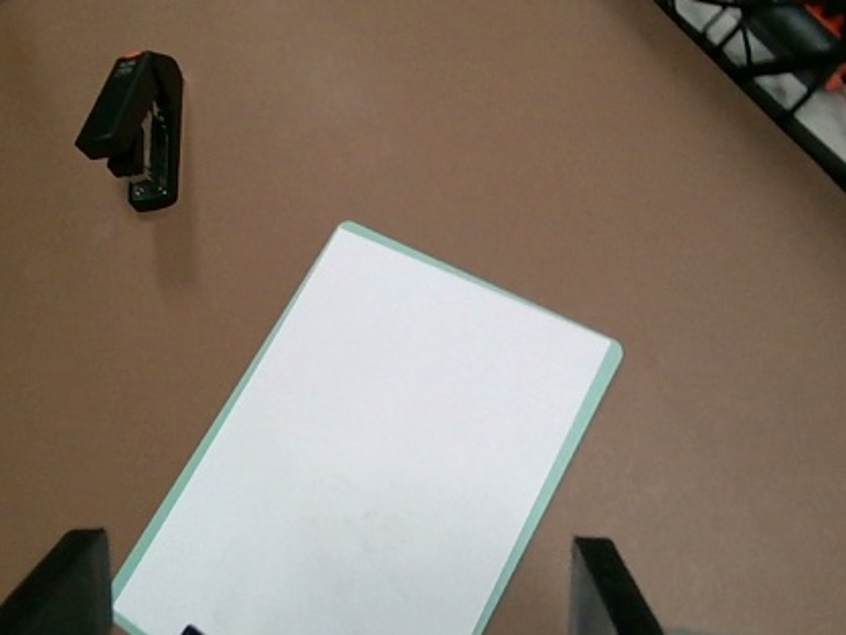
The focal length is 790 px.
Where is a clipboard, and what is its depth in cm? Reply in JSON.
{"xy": [320, 569], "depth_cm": 48.0}
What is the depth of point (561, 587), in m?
0.446
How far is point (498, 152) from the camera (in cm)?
57.2
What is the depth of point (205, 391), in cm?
55.0
